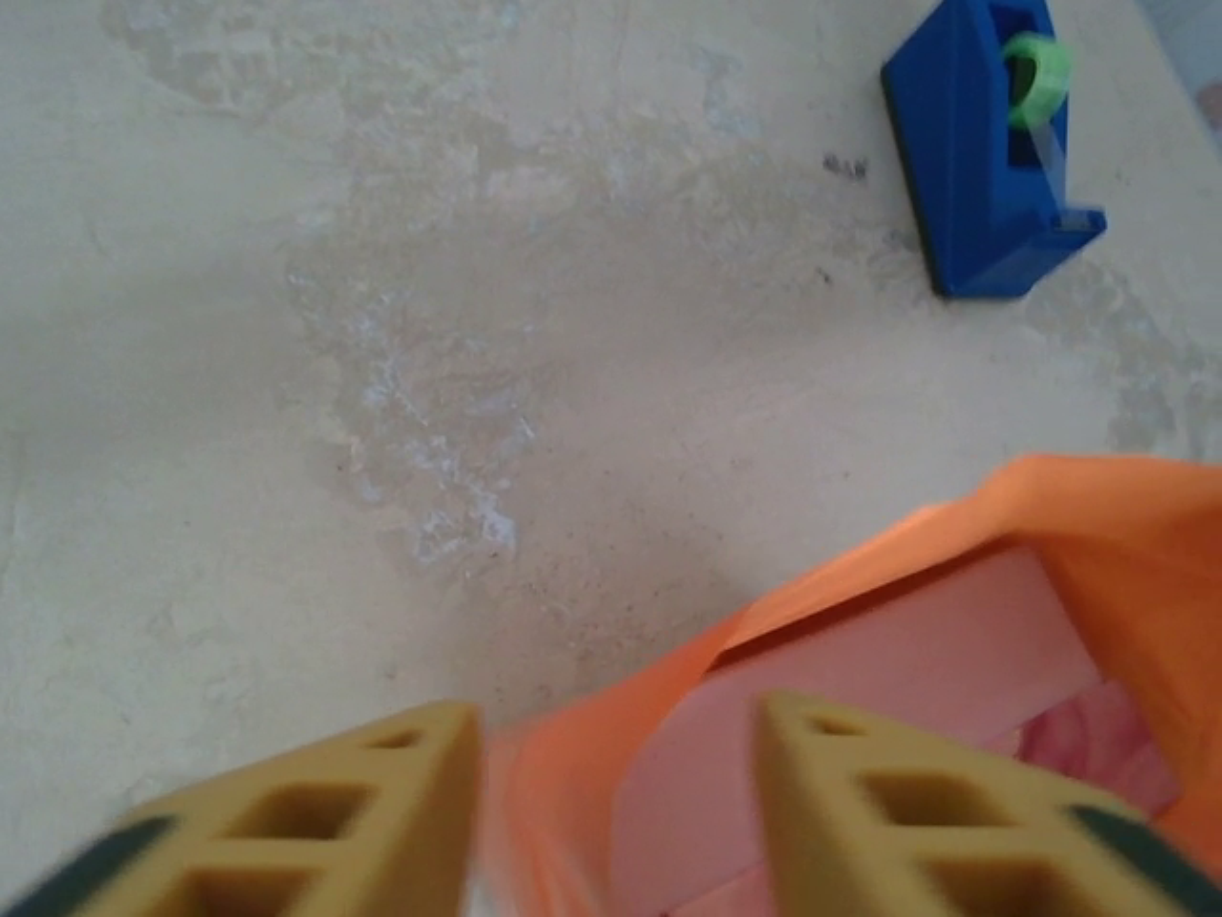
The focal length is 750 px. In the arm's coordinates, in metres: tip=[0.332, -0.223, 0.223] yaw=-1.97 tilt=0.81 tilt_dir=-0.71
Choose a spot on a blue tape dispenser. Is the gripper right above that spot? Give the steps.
Blue tape dispenser: at (984, 144)
Where the gripper would land: (441, 702)
Gap right in the image ≈ 0.244 m
Gap up in the image ≈ 0.268 m
Image right, in the arm's axes = (cos(yaw), sin(yaw)) = (cos(-1.97), sin(-1.97)) = (-0.389, -0.921)
Image up, in the arm's axes = (-sin(yaw), cos(yaw)) = (0.921, -0.389)
Move = gap right * image right + gap up * image up = 0.244 * (-0.389, -0.921) + 0.268 * (0.921, -0.389) = (0.152, -0.329) m
New position = tip + move = (0.332, -0.223) + (0.152, -0.329) = (0.484, -0.552) m
Distance to move = sqrt(0.152^2 + (-0.329)^2) = 0.362 m
Lined up (within 0.02 m)? 0.362 >= 0.02, so no
